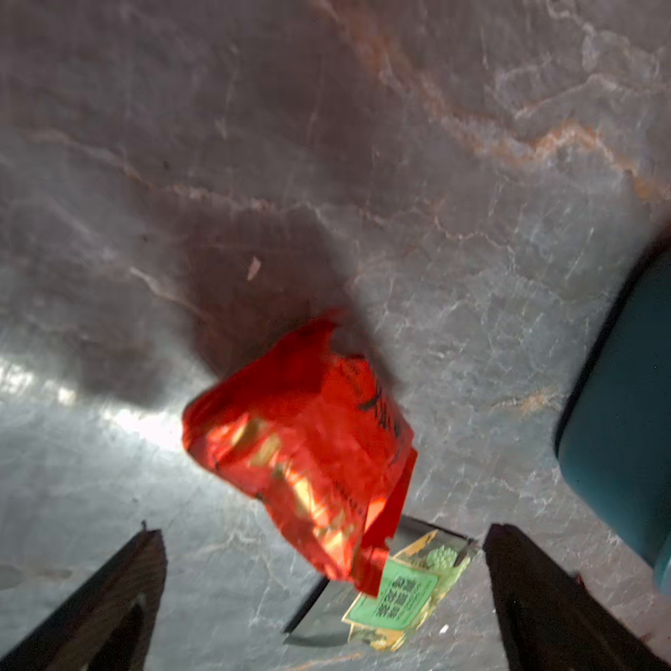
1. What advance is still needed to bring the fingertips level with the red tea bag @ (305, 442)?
9 millimetres.
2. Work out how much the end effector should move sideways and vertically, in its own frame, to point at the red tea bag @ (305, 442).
Left 5 millimetres / up 24 millimetres.
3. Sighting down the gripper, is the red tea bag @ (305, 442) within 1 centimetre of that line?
No.
